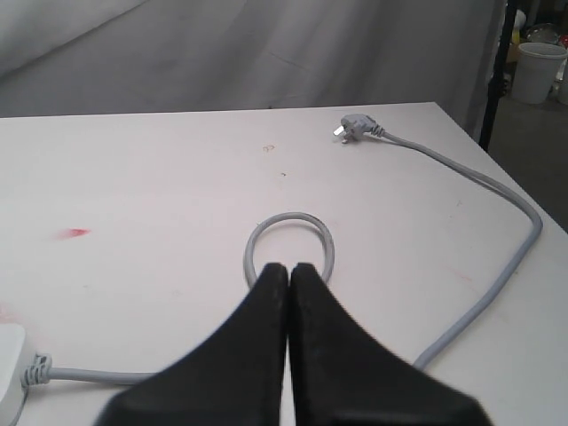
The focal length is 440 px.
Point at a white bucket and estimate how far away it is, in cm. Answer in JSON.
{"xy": [538, 71], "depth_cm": 267.3}
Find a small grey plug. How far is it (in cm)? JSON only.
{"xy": [354, 129], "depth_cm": 58.0}
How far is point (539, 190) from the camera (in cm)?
192.8
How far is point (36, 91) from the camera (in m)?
0.905
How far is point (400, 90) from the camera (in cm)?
101.6
